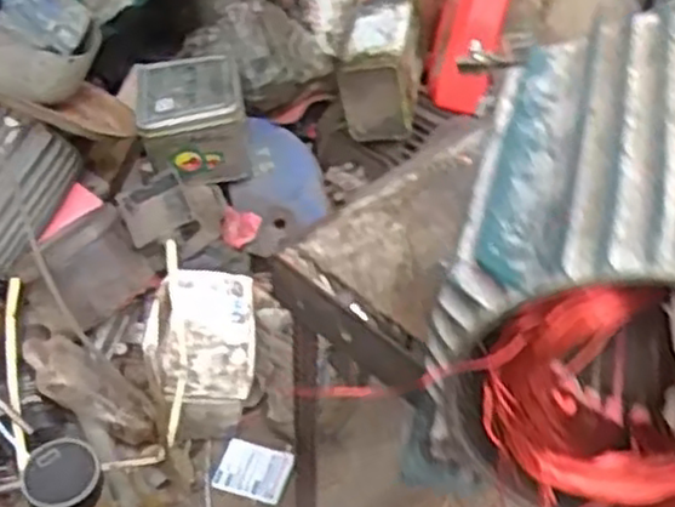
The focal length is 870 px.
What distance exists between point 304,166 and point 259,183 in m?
0.070

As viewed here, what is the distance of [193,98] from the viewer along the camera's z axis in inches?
39.63

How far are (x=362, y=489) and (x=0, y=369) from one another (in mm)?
413

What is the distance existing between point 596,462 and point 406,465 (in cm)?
9.2

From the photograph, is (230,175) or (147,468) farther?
(230,175)

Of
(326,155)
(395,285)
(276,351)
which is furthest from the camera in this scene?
(326,155)

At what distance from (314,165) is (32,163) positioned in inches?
13.80

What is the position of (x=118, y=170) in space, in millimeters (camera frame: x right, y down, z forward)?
(-284, -107, 1129)

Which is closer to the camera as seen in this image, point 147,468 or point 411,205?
point 411,205

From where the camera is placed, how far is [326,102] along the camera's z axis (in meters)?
1.180

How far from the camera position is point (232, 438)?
0.979 metres

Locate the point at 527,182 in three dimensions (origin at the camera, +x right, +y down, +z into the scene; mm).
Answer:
(81, -30, 373)

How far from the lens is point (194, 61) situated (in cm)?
106.1

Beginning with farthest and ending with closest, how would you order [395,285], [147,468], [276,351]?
[276,351]
[147,468]
[395,285]

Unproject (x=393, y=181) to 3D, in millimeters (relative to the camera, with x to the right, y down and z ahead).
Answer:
(40, -52, 628)

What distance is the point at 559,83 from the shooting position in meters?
0.426

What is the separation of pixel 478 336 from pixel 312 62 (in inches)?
32.19

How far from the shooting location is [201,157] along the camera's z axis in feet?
3.359

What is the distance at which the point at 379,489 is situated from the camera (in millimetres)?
968

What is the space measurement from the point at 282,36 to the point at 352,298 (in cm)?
62.4

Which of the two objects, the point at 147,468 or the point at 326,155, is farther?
the point at 326,155

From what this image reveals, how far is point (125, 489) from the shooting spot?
2.831ft

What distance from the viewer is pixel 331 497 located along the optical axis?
37.05 inches
